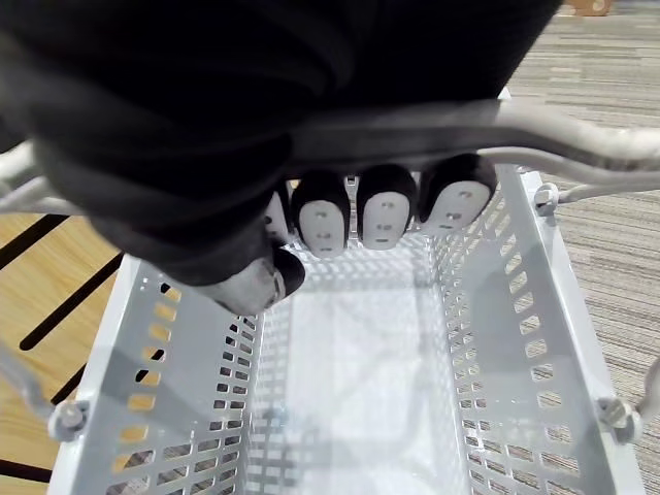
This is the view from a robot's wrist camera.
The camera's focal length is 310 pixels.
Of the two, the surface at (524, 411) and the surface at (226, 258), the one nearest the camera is the surface at (226, 258).
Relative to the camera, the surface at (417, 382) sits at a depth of 31.3 cm.
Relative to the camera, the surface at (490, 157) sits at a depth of 7.2 cm.
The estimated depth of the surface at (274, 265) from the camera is 9.4 cm.
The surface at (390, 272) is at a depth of 37.2 cm.
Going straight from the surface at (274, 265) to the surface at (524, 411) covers 18.0 cm.
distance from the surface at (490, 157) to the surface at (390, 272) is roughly 30.6 cm
